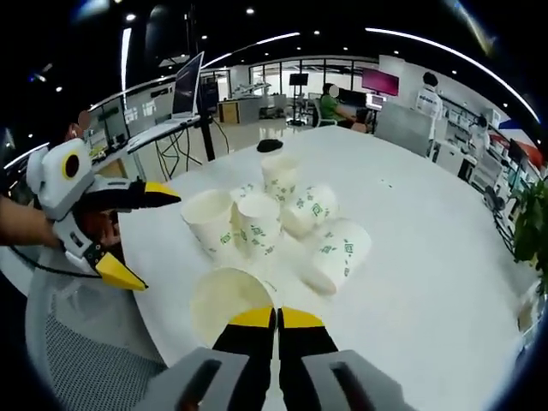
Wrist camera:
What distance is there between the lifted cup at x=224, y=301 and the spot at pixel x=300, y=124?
Close to 481.2 centimeters.
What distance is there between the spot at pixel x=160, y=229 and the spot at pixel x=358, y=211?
Close to 41.1 centimeters.
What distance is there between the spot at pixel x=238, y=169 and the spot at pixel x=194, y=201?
Close to 28.5 centimeters.
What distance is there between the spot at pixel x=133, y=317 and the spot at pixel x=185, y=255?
Close to 14.2 centimeters.
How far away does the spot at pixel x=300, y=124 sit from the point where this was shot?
Estimated at 415.0 centimeters.
